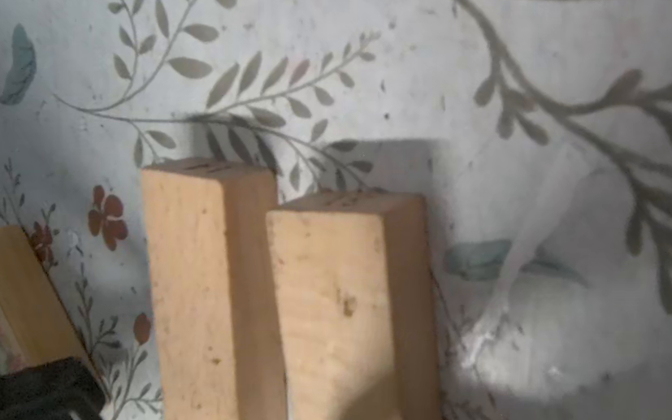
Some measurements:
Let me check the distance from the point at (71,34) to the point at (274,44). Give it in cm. Roughly 6.8 cm in a straight line.
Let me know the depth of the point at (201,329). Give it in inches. Approximately 4.6 in.
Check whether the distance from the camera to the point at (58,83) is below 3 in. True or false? false
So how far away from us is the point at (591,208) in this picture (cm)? The camera is 7.8 cm from the point at (591,208).
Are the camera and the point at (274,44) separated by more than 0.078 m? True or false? true
